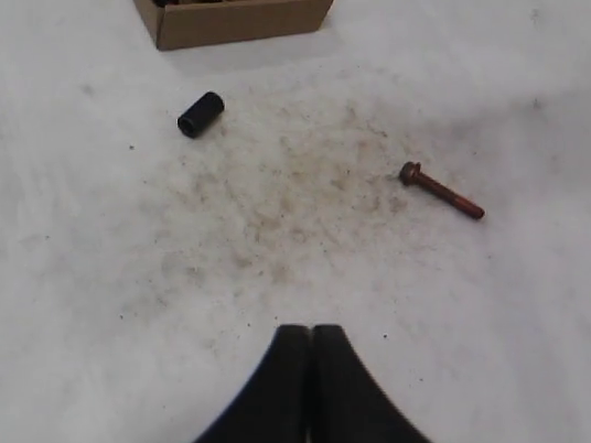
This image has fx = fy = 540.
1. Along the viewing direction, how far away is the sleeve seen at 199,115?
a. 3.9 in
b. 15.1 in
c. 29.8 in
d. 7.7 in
b. 15.1 in
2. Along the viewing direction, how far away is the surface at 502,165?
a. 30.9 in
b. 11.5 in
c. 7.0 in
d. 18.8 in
d. 18.8 in
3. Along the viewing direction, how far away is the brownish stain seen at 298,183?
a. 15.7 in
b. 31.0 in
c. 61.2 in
a. 15.7 in
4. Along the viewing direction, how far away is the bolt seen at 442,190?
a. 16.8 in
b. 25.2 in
a. 16.8 in
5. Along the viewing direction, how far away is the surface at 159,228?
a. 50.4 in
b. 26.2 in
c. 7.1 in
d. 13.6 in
d. 13.6 in
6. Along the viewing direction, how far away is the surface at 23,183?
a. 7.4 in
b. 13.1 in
b. 13.1 in
